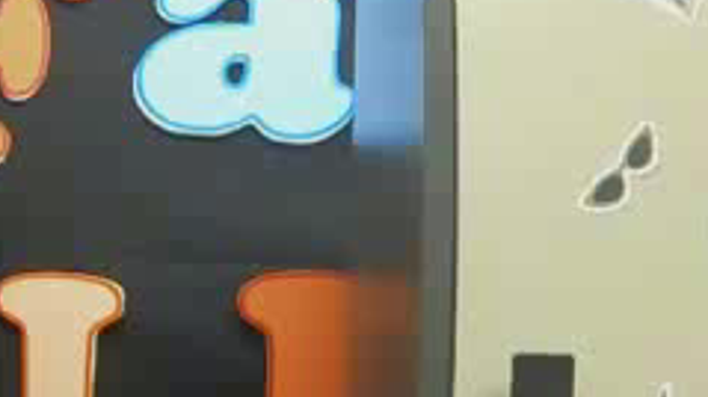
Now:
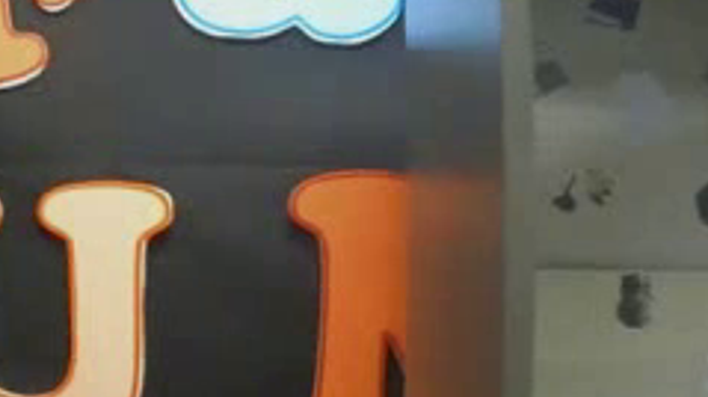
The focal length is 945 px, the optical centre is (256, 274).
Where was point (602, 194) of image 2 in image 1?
hidden
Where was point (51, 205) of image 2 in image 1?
[8, 293]
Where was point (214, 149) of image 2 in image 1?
[167, 243]
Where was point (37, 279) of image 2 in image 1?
out of view
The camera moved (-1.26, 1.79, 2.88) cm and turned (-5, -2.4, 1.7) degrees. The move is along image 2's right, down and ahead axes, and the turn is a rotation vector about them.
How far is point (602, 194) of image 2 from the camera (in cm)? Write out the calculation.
Same point in image 1: hidden, so can't triangulate
Depth ≈ 73.8 cm
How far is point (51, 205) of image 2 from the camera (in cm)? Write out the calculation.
Same point in image 1: (8, 293)
Lens distortion: too large to triangulate
Depth ≈ 89.5 cm
